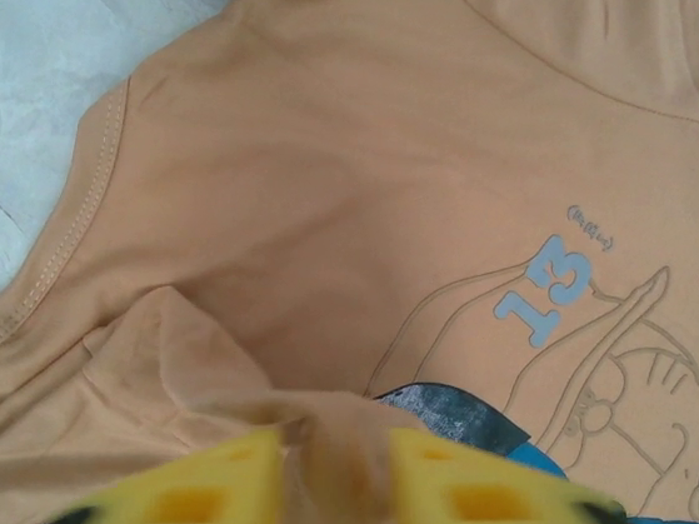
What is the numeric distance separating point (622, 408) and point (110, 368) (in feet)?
0.715

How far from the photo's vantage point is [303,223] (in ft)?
0.635

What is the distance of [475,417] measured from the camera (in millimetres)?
209

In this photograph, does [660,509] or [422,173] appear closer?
[422,173]

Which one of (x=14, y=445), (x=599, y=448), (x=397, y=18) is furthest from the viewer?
(x=599, y=448)

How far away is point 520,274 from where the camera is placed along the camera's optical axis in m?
0.212

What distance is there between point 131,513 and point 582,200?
0.209m

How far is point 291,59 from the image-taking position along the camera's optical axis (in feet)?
0.621

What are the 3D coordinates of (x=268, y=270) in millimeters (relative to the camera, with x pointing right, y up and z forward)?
(-32, -3, 192)

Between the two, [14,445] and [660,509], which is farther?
[660,509]

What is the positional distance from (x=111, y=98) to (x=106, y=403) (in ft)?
0.367

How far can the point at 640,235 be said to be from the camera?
0.221 metres

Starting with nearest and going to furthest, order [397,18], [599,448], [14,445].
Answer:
[14,445], [397,18], [599,448]

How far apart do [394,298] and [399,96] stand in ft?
0.266

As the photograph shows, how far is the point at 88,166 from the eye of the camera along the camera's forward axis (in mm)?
178

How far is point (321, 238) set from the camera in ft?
0.641

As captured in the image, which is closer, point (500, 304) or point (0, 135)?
point (0, 135)

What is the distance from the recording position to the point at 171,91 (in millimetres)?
182

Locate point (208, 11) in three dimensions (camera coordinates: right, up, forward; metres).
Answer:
(-0.053, 0.094, 0.183)

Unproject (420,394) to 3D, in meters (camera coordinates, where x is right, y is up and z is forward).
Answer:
(0.030, -0.055, 0.204)

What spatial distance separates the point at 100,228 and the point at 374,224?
0.105 meters

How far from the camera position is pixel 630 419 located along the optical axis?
226 millimetres

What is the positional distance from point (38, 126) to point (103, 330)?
3.08 inches
